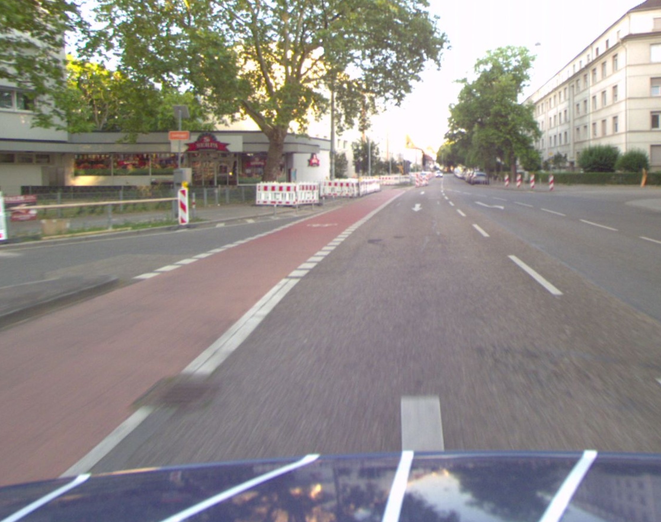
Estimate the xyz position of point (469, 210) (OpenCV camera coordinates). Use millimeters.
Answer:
(5642, -2022, 20850)

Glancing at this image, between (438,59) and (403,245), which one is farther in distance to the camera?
(438,59)

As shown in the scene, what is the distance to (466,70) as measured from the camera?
195 feet

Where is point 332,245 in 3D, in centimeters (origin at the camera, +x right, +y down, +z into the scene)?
(15, -38, 1236)

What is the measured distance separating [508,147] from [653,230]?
51.1 m

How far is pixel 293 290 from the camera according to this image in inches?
310

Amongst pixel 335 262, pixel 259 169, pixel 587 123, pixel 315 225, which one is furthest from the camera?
pixel 587 123

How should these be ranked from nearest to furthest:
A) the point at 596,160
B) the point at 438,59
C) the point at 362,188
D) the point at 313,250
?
the point at 313,250
the point at 438,59
the point at 362,188
the point at 596,160

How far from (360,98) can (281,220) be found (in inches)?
756

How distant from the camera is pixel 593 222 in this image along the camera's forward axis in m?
15.7

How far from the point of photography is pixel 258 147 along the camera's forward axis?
34384mm

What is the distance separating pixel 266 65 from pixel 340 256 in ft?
73.1

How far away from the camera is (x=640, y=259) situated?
9146 millimetres

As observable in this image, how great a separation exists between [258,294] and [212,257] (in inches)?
149

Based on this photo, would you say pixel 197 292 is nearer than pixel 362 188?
Yes

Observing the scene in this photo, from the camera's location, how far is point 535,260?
9203 millimetres

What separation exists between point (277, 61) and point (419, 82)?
10.2 meters

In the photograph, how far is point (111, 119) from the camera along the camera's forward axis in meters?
73.5

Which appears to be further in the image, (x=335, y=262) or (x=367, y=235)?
(x=367, y=235)

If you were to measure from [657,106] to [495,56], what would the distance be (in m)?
21.9

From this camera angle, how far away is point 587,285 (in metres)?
7.15

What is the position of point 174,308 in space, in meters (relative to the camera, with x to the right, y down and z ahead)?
(-1.85, 0.54, 7.21)

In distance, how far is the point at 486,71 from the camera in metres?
60.6
